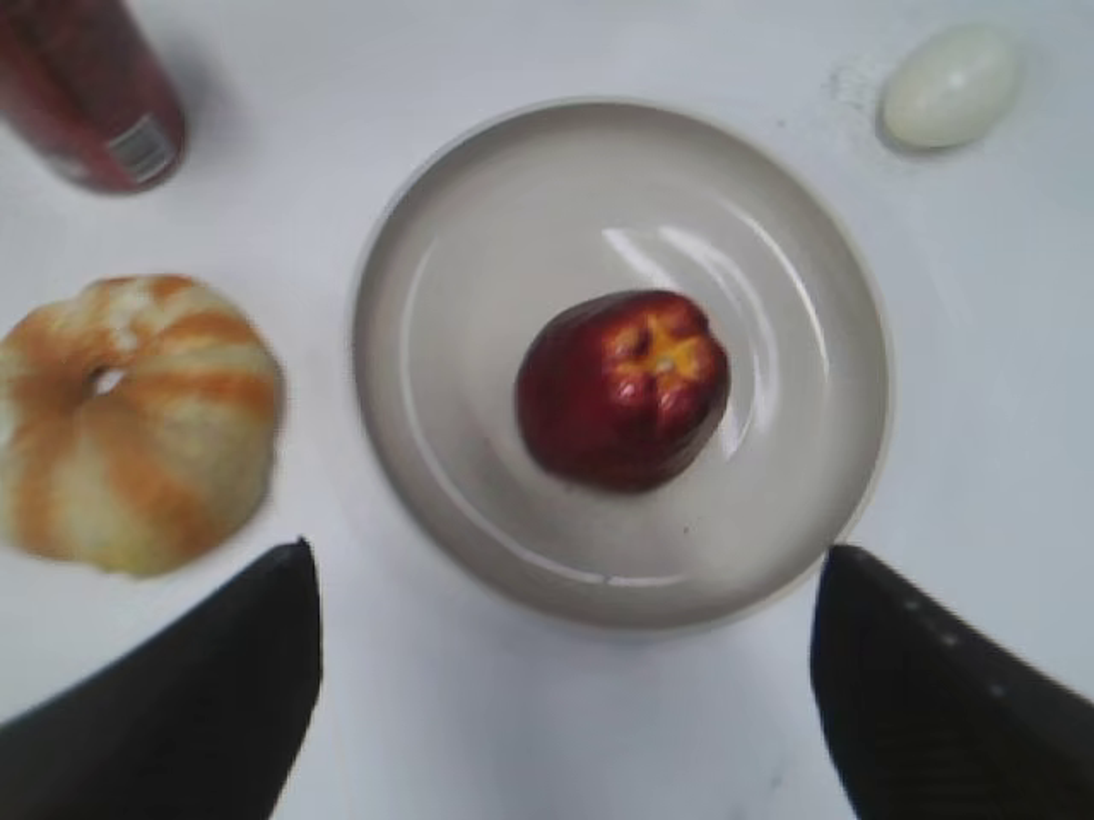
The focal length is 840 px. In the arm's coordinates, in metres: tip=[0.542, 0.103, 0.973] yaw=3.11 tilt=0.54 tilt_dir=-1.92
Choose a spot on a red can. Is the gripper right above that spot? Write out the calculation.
Red can: pixel (86, 89)
Where the gripper would land: (465, 556)
Gap right in the picture ≈ -0.128 m
Gap up in the picture ≈ 0.148 m
Picture right, in the arm's axes = (cos(yaw), sin(yaw)) = (cos(3.11), sin(3.11)) = (-1.000, 0.032)
Picture up, in the arm's axes = (-sin(yaw), cos(yaw)) = (-0.032, -1.000)
Move = gap right × picture right + gap up × picture up = -0.128 × (-1.000, 0.032) + 0.148 × (-0.032, -1.000) = (0.123, -0.152) m
New position = tip + move = (0.542, 0.103) + (0.123, -0.152) = (0.665, -0.049) m
Length of the move = √(0.123² + (-0.152)²) = 0.196 m
Lined up (within 0.02 m)? 0.196 ≥ 0.02, so no
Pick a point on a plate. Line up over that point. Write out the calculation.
Plate: pixel (568, 204)
Where the gripper would land: (465, 556)
Gap right in the picture ≈ 0.039 m
Gap up in the picture ≈ 0.137 m
Picture right, in the arm's axes = (cos(yaw), sin(yaw)) = (cos(3.11), sin(3.11)) = (-1.000, 0.032)
Picture up, in the arm's axes = (-sin(yaw), cos(yaw)) = (-0.032, -1.000)
Move = gap right × picture right + gap up × picture up = 0.039 × (-1.000, 0.032) + 0.137 × (-0.032, -1.000) = (-0.043, -0.136) m
New position = tip + move = (0.542, 0.103) + (-0.043, -0.136) = (0.499, -0.033) m
Length of the move = √((-0.043)² + (-0.136)²) = 0.143 m
Lined up before the move (within 0.02 m)? 0.143 ≥ 0.02, so no
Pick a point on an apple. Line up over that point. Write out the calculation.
Apple: pixel (624, 374)
Where the gripper would land: (465, 556)
Gap right in the picture ≈ 0.045 m
Gap up in the picture ≈ 0.058 m
Picture right, in the arm's axes = (cos(yaw), sin(yaw)) = (cos(3.11), sin(3.11)) = (-1.000, 0.032)
Picture up, in the arm's axes = (-sin(yaw), cos(yaw)) = (-0.032, -1.000)
Move = gap right × picture right + gap up × picture up = 0.045 × (-1.000, 0.032) + 0.058 × (-0.032, -1.000) = (-0.047, -0.057) m
New position = tip + move = (0.542, 0.103) + (-0.047, -0.057) = (0.495, 0.046) m
Length of the move = √((-0.047)² + (-0.057)²) = 0.074 m
Lined up before the move (within 0.02 m)? 0.074 ≥ 0.02, so no
